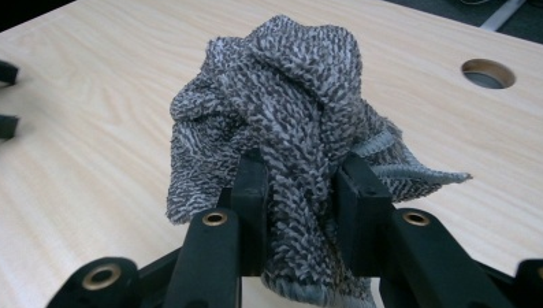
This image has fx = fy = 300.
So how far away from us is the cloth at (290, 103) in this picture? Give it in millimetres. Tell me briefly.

From the viewpoint of this photo, the cloth at (290, 103) is 83 millimetres away.

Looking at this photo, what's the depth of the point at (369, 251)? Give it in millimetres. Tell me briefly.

Looking through the camera, the point at (369, 251) is about 76 millimetres away.

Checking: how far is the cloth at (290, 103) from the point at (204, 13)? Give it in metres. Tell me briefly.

Taking depth into account, the cloth at (290, 103) and the point at (204, 13) are 0.391 metres apart.

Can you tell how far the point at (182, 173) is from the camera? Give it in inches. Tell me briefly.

The estimated depth of the point at (182, 173) from the camera is 4.2 inches.

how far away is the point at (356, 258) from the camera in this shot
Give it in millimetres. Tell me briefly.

From the viewpoint of this photo, the point at (356, 258) is 76 millimetres away.

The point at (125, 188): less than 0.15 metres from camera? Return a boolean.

false

